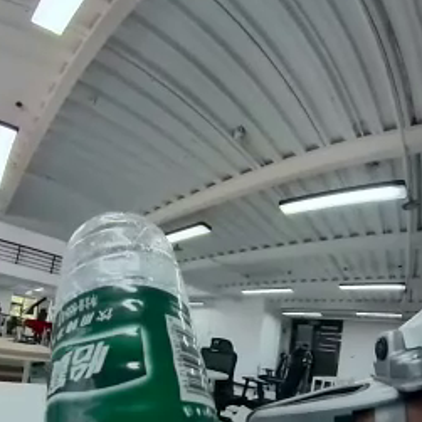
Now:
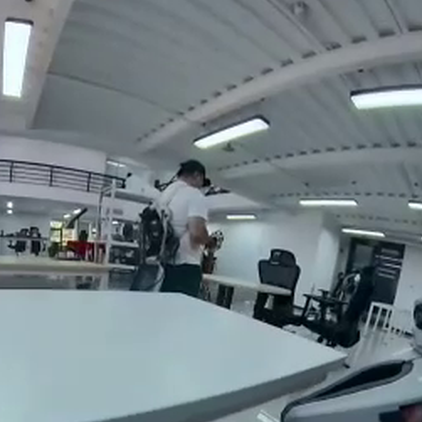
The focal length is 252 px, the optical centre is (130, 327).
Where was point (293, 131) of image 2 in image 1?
[233, 233]
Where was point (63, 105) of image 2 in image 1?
[35, 196]
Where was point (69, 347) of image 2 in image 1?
out of view
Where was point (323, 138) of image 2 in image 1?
[259, 237]
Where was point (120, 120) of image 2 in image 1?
[84, 215]
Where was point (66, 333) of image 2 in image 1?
out of view
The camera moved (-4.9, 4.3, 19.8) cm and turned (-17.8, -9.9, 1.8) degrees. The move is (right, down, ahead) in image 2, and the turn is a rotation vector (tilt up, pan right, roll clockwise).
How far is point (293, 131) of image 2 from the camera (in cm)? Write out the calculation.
In image 1: (233, 233)
Lens distortion: too large to triangulate
Estimated depth ≈ 249.5 cm
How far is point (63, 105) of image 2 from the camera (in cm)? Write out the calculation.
In image 1: (35, 196)
Lens distortion: too large to triangulate
Estimated depth ≈ 262.1 cm
